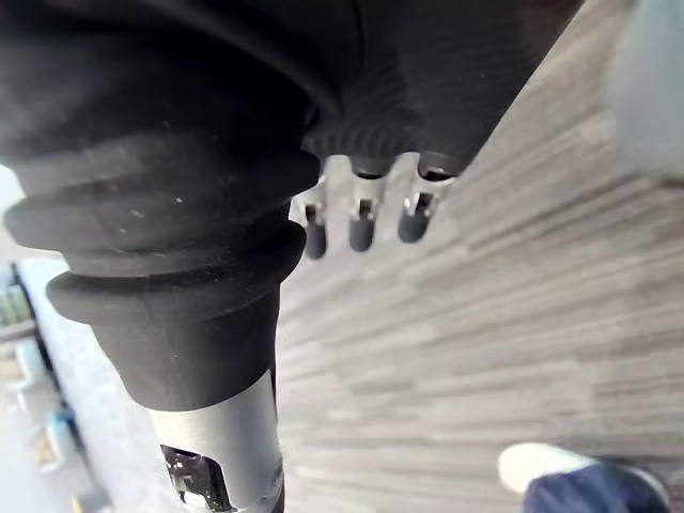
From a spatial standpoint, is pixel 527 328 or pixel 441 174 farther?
pixel 527 328

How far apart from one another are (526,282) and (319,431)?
32.29 inches

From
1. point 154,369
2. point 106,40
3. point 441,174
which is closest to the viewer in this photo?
point 106,40

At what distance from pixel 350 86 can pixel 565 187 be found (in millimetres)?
514

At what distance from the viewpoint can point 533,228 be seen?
0.493 m

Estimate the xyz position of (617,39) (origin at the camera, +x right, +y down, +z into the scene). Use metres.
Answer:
(0.344, -0.279, 0.380)

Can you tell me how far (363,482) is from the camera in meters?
0.964

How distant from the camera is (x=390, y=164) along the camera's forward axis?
0.357ft

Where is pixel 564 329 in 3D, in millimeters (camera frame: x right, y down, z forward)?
(361, 95, 502)

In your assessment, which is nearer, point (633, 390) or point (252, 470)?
point (252, 470)

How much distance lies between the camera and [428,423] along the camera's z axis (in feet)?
2.409

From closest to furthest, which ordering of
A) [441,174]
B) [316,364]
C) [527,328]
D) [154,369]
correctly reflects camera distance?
1. [154,369]
2. [441,174]
3. [527,328]
4. [316,364]

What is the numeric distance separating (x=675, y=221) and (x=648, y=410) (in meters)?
0.274

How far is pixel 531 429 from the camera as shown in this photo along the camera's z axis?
57.7 cm

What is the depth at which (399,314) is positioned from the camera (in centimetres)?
70.4

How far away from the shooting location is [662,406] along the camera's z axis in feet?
1.457

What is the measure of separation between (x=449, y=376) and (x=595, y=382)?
0.242m

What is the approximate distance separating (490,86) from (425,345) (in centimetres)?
65.8

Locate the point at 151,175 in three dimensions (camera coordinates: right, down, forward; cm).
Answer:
(-2.6, -1.3, 4.6)

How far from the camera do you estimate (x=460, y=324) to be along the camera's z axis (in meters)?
0.614

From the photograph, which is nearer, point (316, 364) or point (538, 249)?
point (538, 249)

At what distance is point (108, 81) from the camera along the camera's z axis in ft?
0.139
